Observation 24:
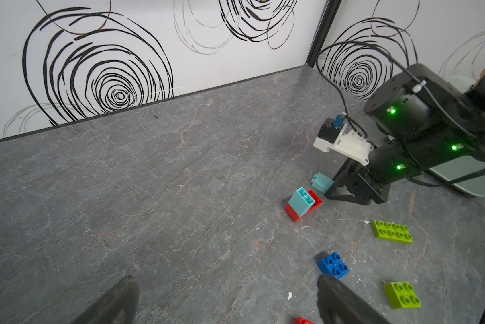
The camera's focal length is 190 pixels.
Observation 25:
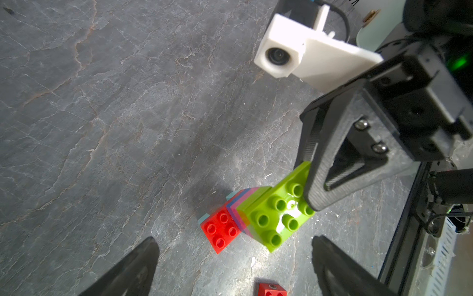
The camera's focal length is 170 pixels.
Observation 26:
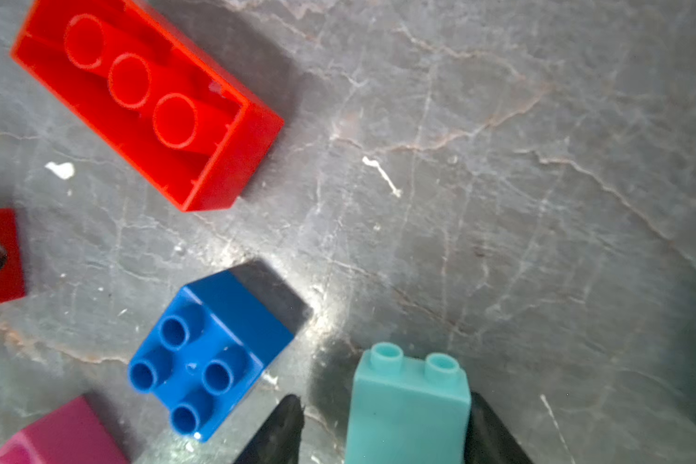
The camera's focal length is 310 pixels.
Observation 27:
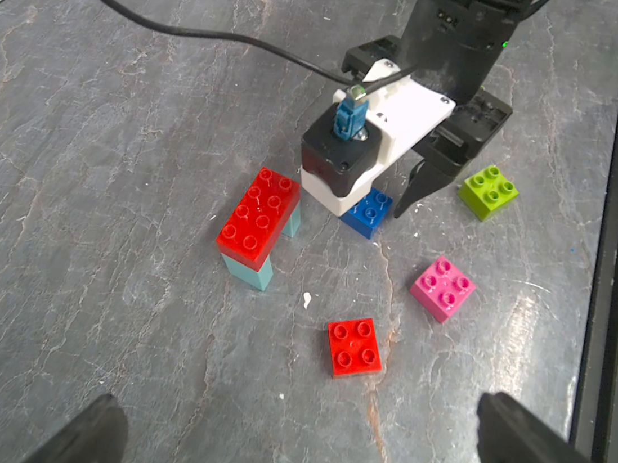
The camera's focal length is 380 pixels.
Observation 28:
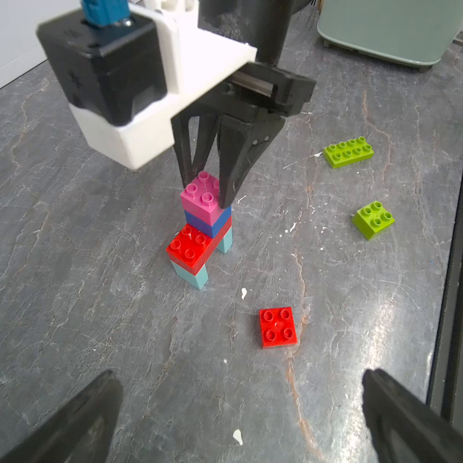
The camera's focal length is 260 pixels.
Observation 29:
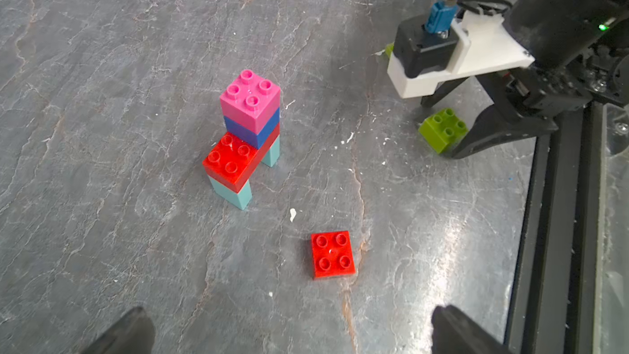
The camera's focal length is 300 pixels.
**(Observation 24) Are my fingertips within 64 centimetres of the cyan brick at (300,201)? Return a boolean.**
true

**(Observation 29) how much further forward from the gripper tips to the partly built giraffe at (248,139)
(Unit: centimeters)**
14.7 centimetres forward.

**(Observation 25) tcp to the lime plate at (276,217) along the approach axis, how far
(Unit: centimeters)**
Something like 2.2 centimetres.

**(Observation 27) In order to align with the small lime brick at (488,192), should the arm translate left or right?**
right

